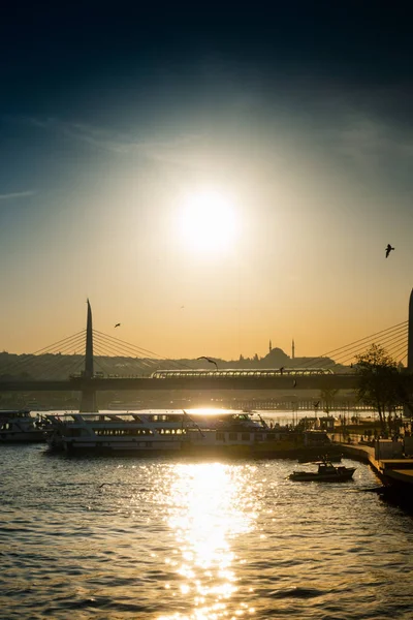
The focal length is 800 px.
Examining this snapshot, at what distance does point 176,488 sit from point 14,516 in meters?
18.0

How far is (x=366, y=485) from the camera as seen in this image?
222ft

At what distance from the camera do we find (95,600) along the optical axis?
33.9m

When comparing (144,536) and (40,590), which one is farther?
(144,536)

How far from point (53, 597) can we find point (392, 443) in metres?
44.3

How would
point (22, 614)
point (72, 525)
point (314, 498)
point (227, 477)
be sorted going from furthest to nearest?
point (227, 477), point (314, 498), point (72, 525), point (22, 614)

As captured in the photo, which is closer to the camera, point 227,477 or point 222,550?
point 222,550

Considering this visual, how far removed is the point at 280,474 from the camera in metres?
78.5

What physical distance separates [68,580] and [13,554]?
654 centimetres

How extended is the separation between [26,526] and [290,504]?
63.3 ft

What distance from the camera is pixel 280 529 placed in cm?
4859

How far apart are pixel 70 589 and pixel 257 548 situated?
38.5ft

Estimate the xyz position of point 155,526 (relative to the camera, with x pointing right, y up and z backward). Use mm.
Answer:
(-3220, -13627, -50344)

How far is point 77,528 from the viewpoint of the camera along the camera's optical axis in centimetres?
4906

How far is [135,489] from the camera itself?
68.1m

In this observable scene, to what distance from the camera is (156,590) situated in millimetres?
35250

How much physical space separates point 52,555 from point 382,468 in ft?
101

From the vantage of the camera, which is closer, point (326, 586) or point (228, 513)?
point (326, 586)

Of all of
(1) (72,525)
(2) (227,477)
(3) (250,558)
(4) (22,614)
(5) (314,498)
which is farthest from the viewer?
(2) (227,477)

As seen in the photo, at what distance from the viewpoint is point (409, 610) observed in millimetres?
32531

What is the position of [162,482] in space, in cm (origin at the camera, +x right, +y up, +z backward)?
(-404, -1581, -7350)

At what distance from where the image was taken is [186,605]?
109ft

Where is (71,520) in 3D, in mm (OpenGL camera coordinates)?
(-8768, -13673, -52000)
